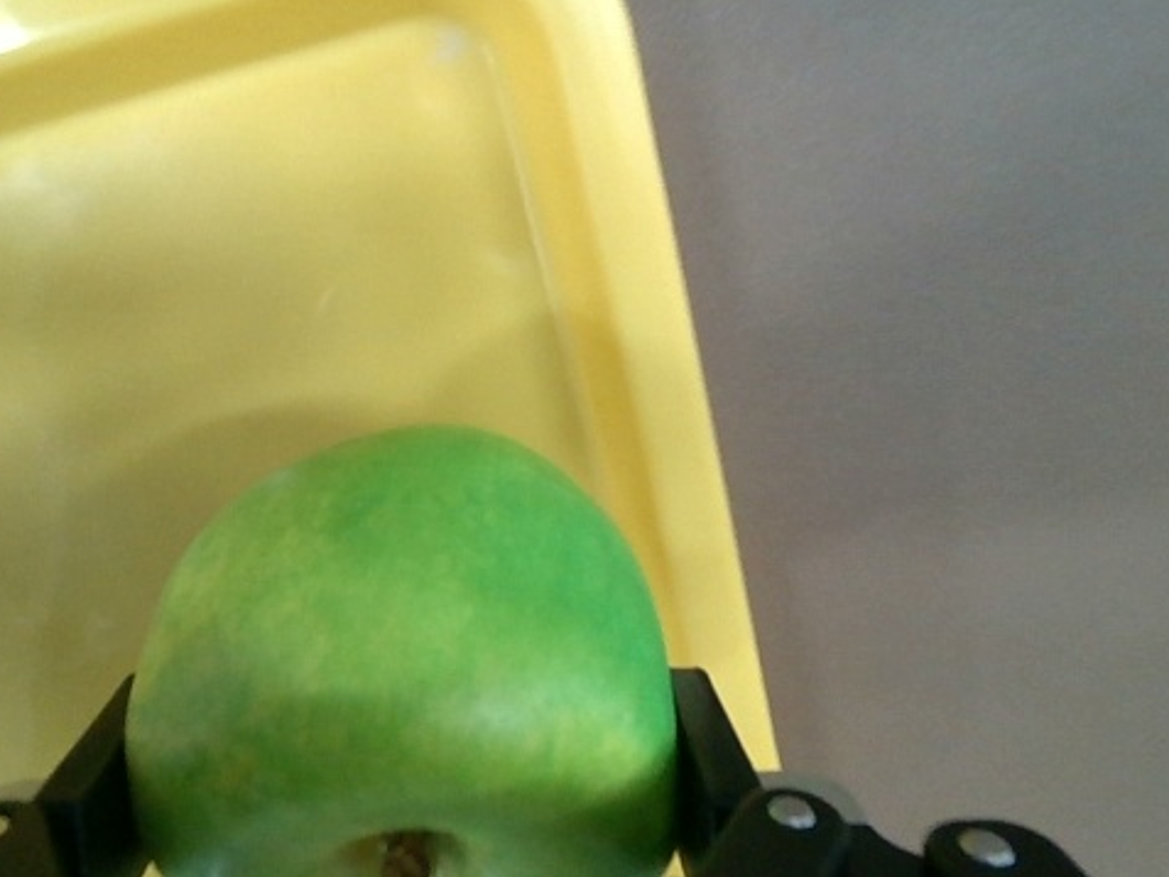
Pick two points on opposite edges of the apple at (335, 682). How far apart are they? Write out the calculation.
True span ≈ 7.2 cm
Edge pixels: (133, 682), (672, 682)
Span in the image = 672 − 133 = 539 px
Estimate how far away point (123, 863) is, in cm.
12.7
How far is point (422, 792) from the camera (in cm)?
11.1
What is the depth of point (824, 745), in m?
0.246
